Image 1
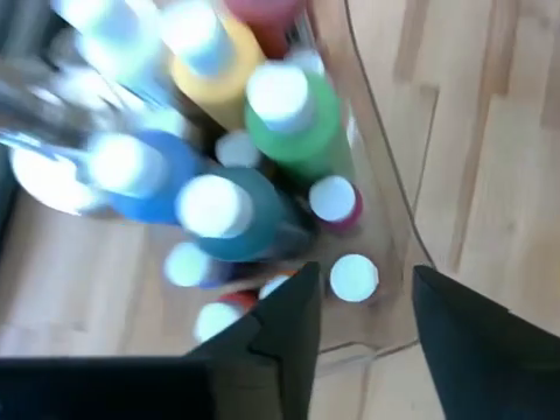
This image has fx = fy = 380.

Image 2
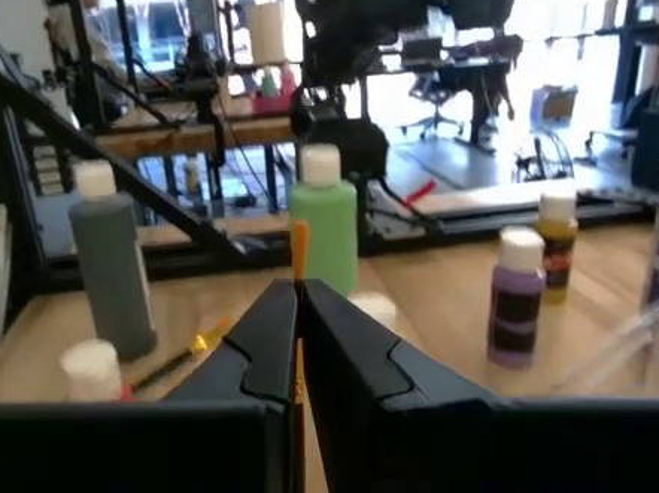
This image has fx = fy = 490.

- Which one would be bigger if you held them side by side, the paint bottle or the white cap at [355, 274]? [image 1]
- the paint bottle
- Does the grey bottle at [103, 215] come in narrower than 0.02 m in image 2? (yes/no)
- no
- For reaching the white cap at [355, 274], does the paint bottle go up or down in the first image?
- down
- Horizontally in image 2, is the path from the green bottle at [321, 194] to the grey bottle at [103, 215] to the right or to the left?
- left
